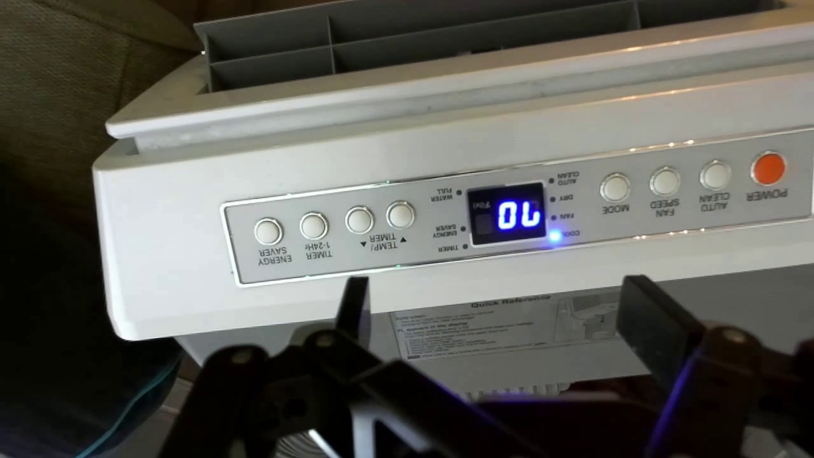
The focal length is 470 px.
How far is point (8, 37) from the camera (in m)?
0.340
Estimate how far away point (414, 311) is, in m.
0.295
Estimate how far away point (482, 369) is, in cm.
33.8
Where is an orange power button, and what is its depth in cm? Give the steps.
Location: (769, 168)
Opposite edges: (761, 183), (776, 153)
Size in pixels = √((776 - 761)² + (183 - 153)²) = 34 px
True size ≈ 1.7 cm
Distance = focal length · true size / size in pixels = 470 · 1.7 / 34 = 23.5 cm
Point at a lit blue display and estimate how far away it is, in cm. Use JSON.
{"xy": [507, 214], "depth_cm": 25.2}
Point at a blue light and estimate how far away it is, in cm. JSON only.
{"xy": [554, 236], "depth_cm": 25.4}
